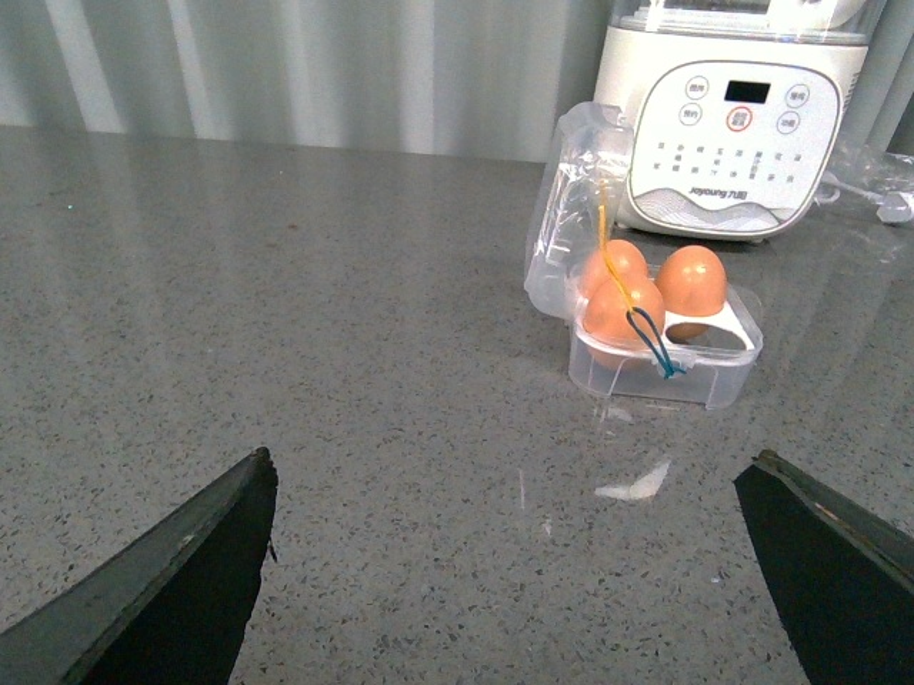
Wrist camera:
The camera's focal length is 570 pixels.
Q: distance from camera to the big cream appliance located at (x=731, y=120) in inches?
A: 17 inches.
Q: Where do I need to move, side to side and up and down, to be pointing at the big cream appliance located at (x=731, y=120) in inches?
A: Right by 8 inches, then up by 0 inches.
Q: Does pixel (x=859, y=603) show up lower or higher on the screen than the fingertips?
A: Lower.
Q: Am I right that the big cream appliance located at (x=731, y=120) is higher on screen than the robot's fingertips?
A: Yes.
